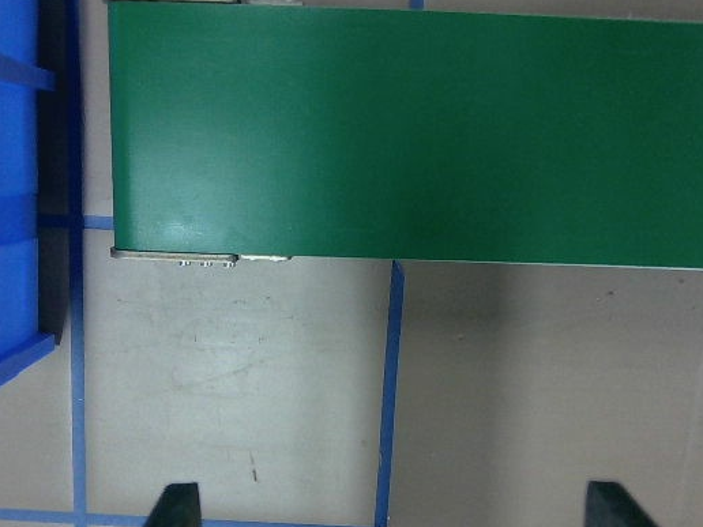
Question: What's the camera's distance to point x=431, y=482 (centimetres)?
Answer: Approx. 49.7 centimetres

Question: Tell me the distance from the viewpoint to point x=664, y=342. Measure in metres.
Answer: Approx. 0.481 metres

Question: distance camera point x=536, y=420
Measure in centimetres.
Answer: Approx. 49.0 centimetres

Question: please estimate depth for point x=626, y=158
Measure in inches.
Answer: Approx. 15.4 inches

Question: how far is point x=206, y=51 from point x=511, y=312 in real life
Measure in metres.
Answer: Approx. 0.282 metres

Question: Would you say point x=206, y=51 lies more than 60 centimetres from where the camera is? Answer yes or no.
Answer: No

